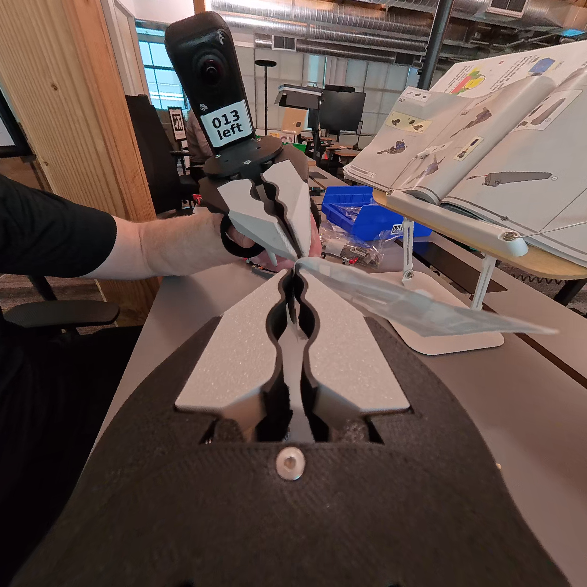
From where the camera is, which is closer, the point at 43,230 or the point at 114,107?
the point at 43,230

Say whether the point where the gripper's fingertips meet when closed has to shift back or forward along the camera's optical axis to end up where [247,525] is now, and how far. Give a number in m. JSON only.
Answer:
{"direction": "back", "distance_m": 0.111}

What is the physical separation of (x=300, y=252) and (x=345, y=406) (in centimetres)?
9.4

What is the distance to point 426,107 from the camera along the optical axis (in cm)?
44.4

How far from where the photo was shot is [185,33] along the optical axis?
15.8 centimetres

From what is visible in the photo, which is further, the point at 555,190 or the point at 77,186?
the point at 77,186

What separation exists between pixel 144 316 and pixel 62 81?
634 mm

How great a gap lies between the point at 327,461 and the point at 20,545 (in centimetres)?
45.7

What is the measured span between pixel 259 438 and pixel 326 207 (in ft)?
2.21

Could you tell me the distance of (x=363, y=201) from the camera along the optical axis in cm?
83.2

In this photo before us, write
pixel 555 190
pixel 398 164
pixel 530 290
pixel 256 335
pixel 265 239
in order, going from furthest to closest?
pixel 530 290
pixel 398 164
pixel 555 190
pixel 265 239
pixel 256 335

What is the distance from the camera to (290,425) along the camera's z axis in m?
0.26

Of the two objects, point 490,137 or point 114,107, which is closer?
point 490,137

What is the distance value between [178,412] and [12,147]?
961mm

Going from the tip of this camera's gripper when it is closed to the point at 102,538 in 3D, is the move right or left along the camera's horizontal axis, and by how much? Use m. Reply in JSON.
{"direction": "left", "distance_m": 0.032}

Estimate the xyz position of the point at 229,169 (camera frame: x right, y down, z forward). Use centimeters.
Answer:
(-5.2, -10.2, 20.2)

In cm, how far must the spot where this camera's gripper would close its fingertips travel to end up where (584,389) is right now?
43.7

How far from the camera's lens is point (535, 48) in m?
4.80

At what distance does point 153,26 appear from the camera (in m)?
4.55

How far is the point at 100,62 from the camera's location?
1.790 ft

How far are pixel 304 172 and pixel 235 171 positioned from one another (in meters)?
0.06

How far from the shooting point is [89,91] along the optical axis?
53.0cm

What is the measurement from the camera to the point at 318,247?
21.3 centimetres

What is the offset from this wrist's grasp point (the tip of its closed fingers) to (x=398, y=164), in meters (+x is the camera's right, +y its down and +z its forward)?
(0.187, -0.217, 0.289)

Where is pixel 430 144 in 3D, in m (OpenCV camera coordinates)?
(0.230, -0.250, 0.412)

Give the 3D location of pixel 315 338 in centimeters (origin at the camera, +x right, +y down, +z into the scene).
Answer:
(0.8, 1.6, 8.6)

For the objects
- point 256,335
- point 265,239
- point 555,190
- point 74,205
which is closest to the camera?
point 256,335
